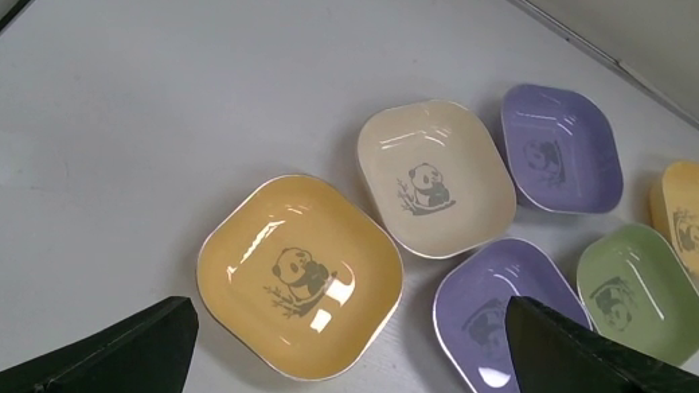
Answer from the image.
- In this photo, with respect to the cream plate seen at (436,174), does the yellow-orange plate seen at (301,276) appear left or right? Return JSON.
- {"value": "left"}
- Quick check: if the gripper pushes 69 mm straight ahead, do the fingertips stop short of the yellow-orange plate seen at (301,276)? Return JSON.
- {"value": true}
- vertically in the picture, does the yellow-orange plate seen at (301,276) go down or up to reach the cream plate seen at (436,174)? Return JSON.
- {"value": "up"}
